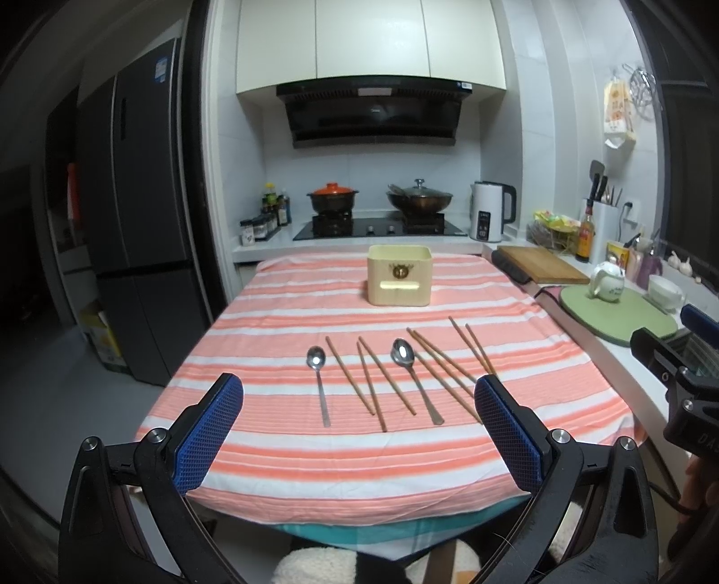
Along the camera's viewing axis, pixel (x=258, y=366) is 50 cm out.
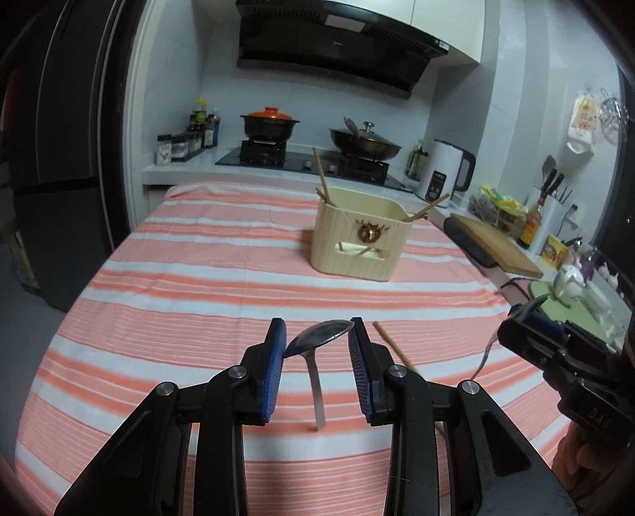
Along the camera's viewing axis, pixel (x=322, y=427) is 21 cm out.
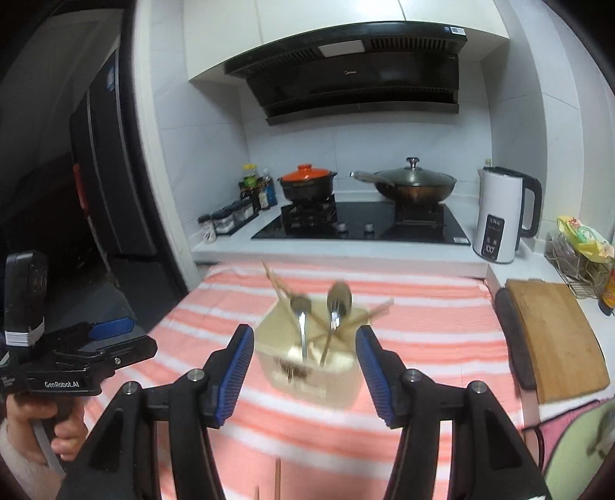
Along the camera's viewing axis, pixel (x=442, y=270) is 55 cm out.
